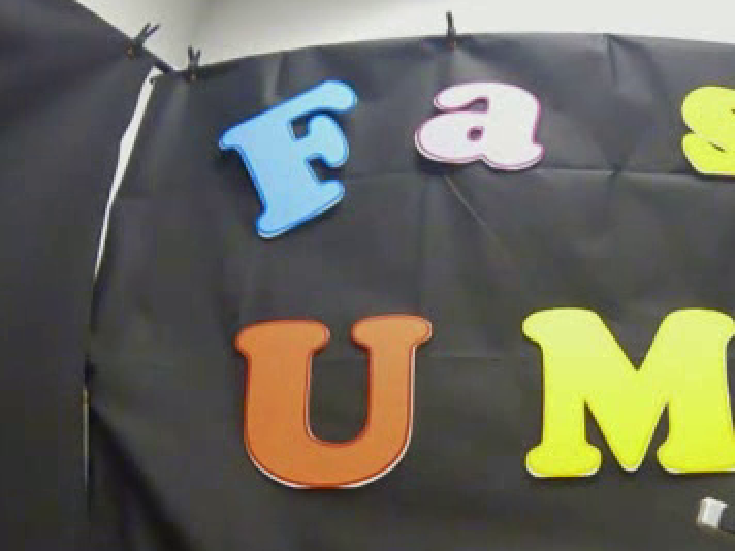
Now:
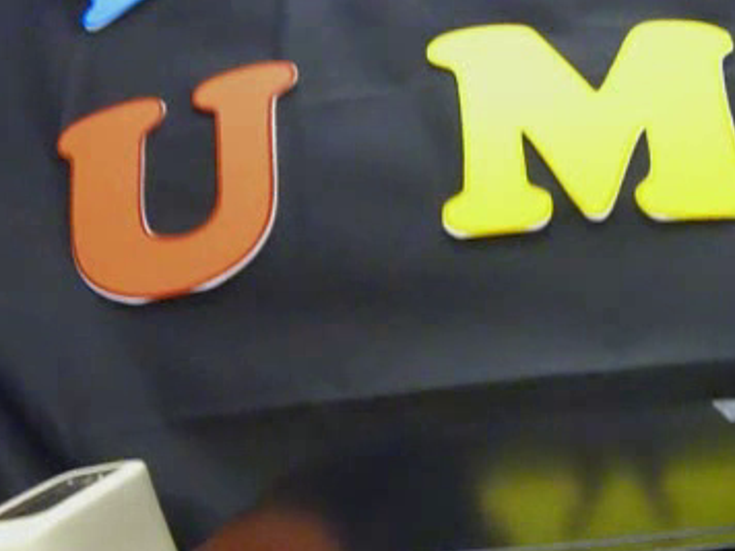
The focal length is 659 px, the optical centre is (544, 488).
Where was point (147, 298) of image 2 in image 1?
[304, 486]
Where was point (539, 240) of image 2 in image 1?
[590, 482]
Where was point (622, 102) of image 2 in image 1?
[654, 380]
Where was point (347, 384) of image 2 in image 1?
out of view
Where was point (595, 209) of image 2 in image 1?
[629, 463]
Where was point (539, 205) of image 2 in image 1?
[592, 458]
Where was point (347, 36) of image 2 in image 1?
[467, 300]
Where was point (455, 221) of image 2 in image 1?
[534, 465]
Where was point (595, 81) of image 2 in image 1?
[637, 362]
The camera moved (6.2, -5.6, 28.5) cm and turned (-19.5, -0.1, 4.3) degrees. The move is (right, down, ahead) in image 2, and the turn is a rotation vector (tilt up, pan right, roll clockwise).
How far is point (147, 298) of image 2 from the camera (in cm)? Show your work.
In image 1: (304, 486)
Lens distortion: too large to triangulate
Depth by eye ≈ 58.3 cm
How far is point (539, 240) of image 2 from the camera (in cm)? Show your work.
In image 1: (590, 482)
Lens distortion: too large to triangulate
Depth by eye ≈ 58.8 cm
